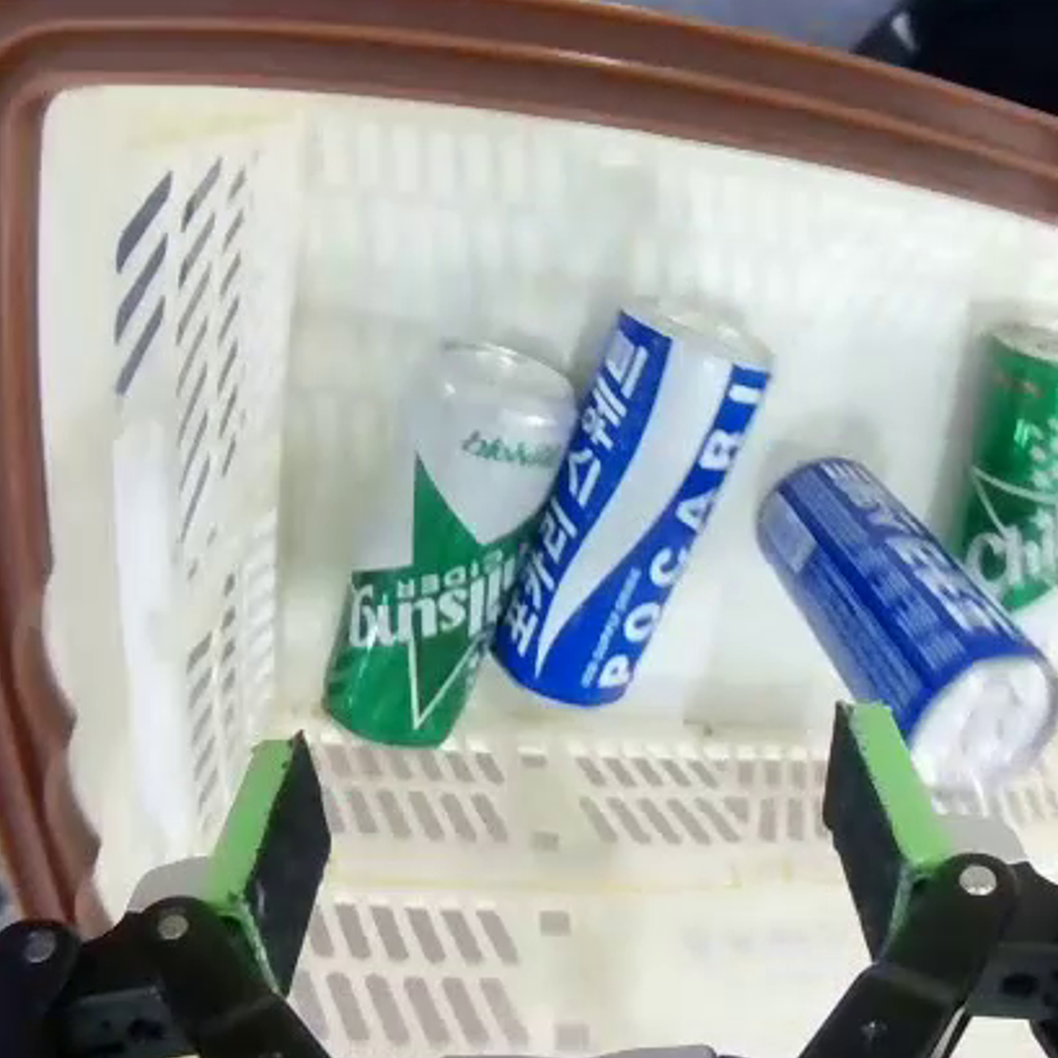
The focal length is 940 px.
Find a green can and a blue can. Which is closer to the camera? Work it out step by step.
Green can: at (441, 560), depth ≈ 30.5 cm
Blue can: at (627, 505), depth ≈ 27.4 cm
Compare the depths: 27.4 < 30.5
Answer: blue can
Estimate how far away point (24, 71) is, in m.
0.085
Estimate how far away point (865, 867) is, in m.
0.116
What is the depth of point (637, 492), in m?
0.273
